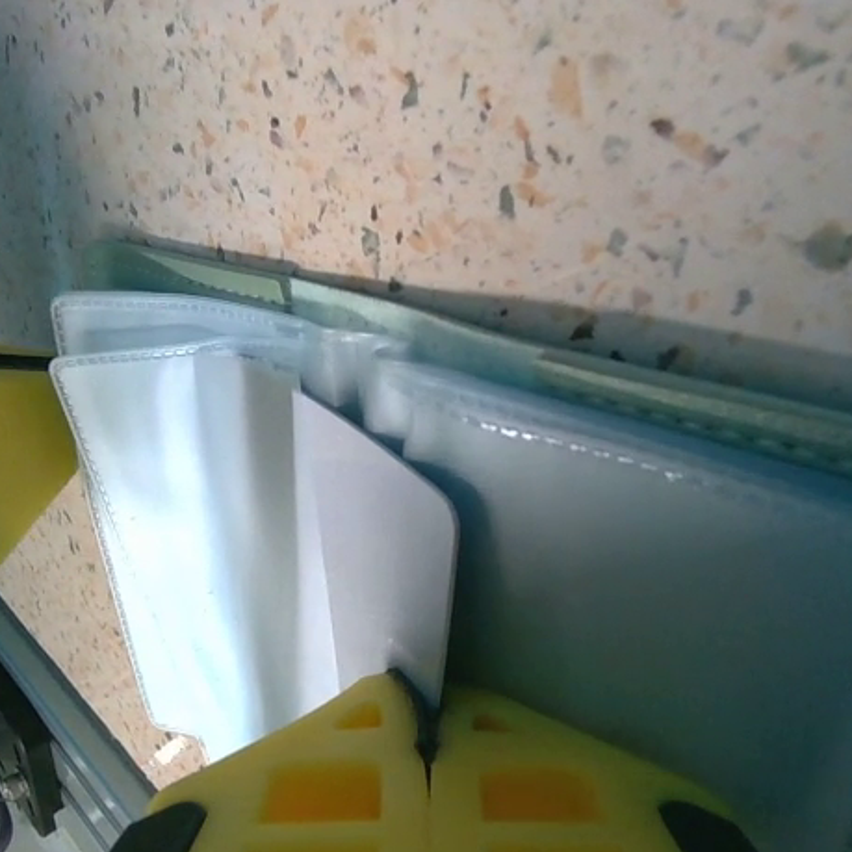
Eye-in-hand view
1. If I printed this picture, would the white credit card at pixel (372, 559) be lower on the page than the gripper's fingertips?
No.
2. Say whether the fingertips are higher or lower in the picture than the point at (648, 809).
The fingertips are higher in the picture.
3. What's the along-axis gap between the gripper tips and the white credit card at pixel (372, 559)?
Estimated 0.010 m.
